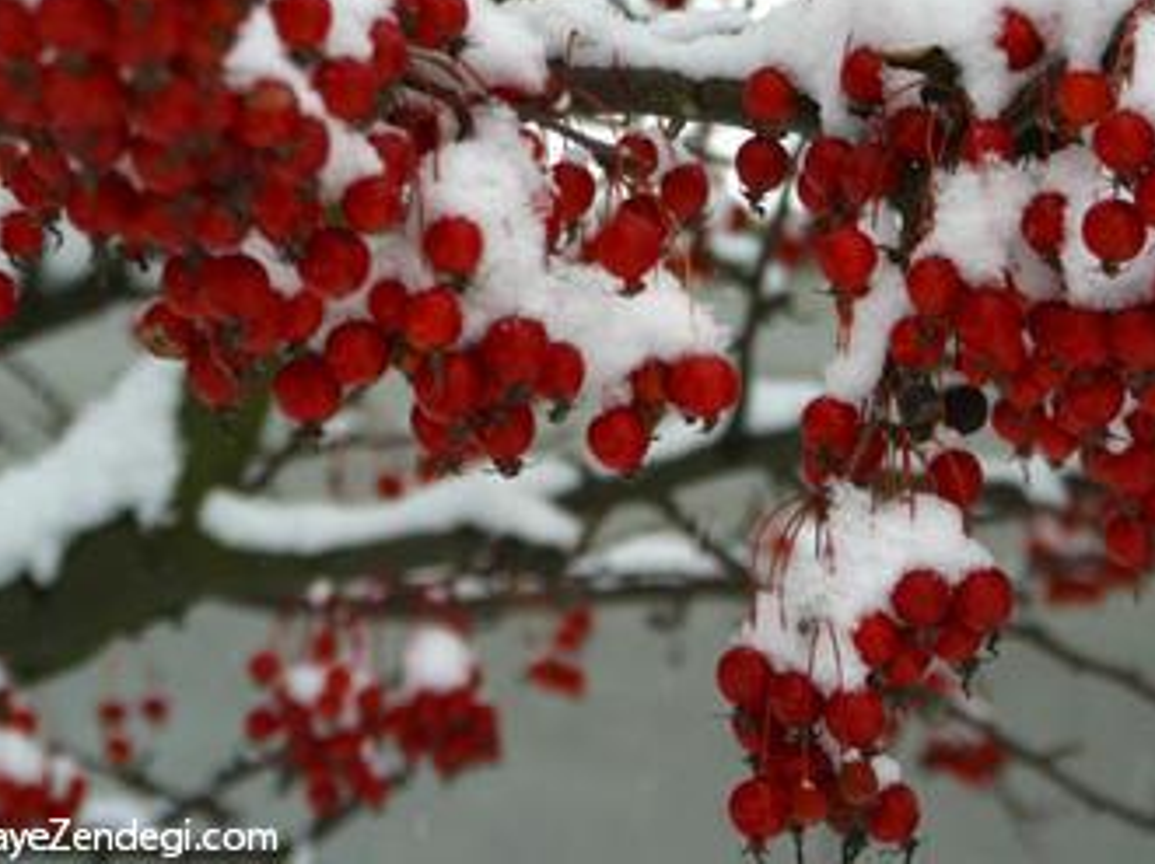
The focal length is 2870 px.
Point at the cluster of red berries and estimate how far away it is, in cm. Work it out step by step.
Pixel: (852, 659)
Opposite edges: (761, 848), (915, 491)
Apparent size = √((915 − 761)² + (848 − 491)²) = 389 px
True size ≈ 6.0 cm
Distance from the camera = focal length × true size / apparent size = 2870 × 6.0 / 389 = 44.3 cm
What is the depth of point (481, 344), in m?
0.407
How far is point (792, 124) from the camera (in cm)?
45.8
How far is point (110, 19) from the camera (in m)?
0.345
